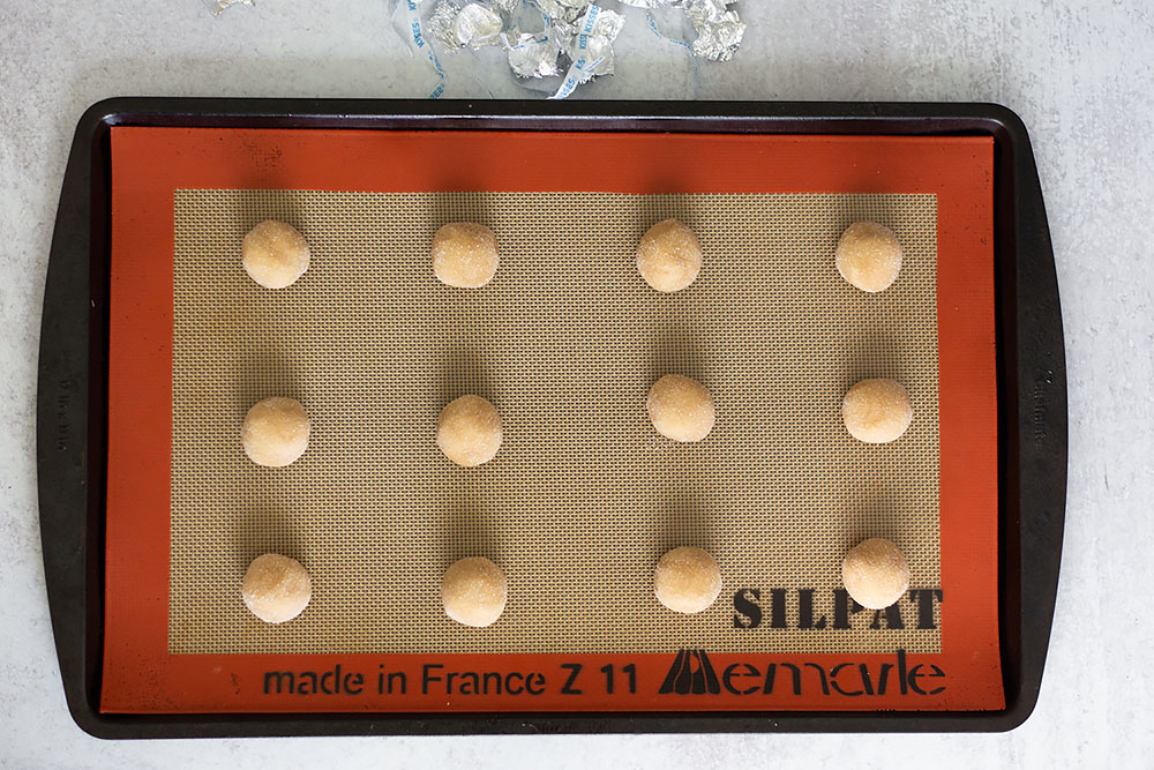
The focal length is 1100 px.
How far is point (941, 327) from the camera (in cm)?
47.4
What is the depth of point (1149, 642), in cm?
49.4
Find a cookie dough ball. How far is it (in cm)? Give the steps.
Location: (669, 256)
Edge pixels: (667, 292), (672, 219)
Apparent span = √((672 - 667)² + (292 - 219)²) = 73 px
Physical span ≈ 3.0 cm
Distance = focal length × physical span / apparent span = 1100 × 3.0 / 73 = 45.2 cm
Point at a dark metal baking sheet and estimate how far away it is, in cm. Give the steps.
Location: (1013, 346)
Edge pixels: (44, 395), (1062, 395)
Apparent span = 1062 - 44 = 1018 px
Physical span ≈ 42.8 cm
Distance = focal length × physical span / apparent span = 1100 × 42.8 / 1018 = 46.2 cm
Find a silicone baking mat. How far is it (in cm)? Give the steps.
Location: (553, 419)
Edge pixels: (110, 412), (989, 426)
Apparent span = √((989 - 110)² + (426 - 412)²) = 879 px
Physical span ≈ 37.5 cm
Distance = focal length × physical span / apparent span = 1100 × 37.5 / 879 = 46.9 cm
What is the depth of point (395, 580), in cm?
46.7
